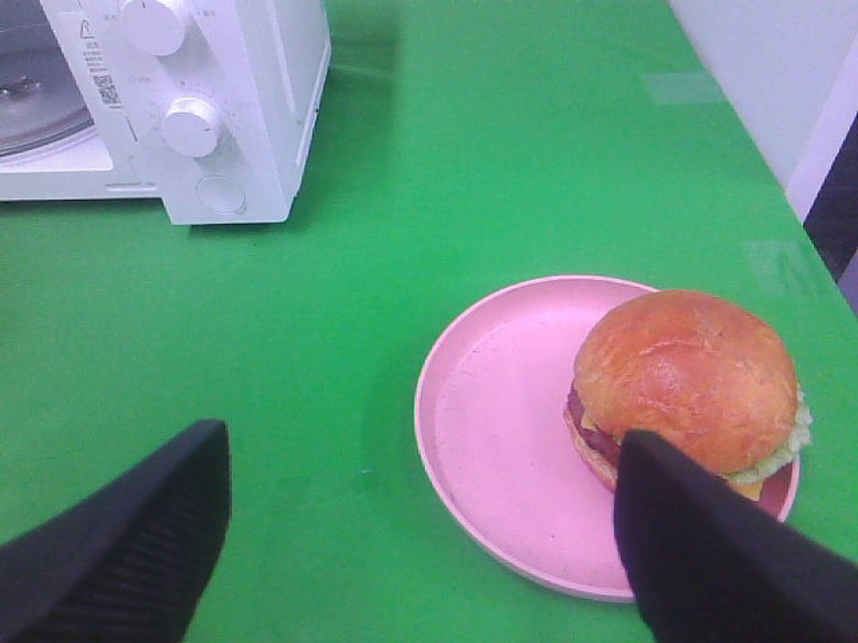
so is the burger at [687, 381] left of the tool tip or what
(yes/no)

No

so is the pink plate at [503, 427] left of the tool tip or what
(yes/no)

No

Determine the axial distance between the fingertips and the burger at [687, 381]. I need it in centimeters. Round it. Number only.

15

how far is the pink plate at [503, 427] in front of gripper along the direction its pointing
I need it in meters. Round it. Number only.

0.24

